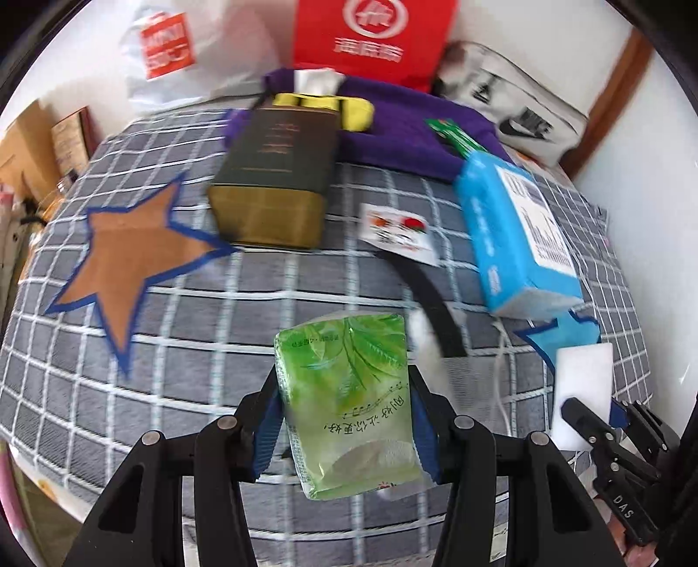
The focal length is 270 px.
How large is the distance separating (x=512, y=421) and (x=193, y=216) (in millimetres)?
307

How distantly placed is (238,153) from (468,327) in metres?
0.208

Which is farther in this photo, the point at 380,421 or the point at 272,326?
the point at 272,326

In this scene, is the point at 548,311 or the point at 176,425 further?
the point at 548,311

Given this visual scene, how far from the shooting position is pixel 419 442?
8.6 cm

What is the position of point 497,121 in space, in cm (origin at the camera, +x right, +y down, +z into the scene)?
(26.7, -31.7, 32.9)

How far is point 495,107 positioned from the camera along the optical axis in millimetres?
310

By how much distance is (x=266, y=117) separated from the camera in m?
0.173

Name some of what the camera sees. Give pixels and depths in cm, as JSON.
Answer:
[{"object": "dark box", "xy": [274, 174], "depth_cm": 14.3}, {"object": "green tissue packet", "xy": [349, 401], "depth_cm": 9.6}, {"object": "grey checked bedspread", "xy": [196, 349], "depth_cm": 15.0}]

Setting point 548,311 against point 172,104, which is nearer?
point 548,311

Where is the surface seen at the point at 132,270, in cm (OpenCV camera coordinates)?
(-16.8, -2.6, 16.2)

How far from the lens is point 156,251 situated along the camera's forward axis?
0.568 ft

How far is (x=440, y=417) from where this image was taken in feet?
0.257

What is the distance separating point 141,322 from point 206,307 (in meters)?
0.053

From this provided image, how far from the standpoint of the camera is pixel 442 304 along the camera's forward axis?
0.573ft

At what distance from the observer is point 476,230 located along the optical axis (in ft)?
0.721

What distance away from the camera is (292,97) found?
234mm

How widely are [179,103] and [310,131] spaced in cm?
29.6
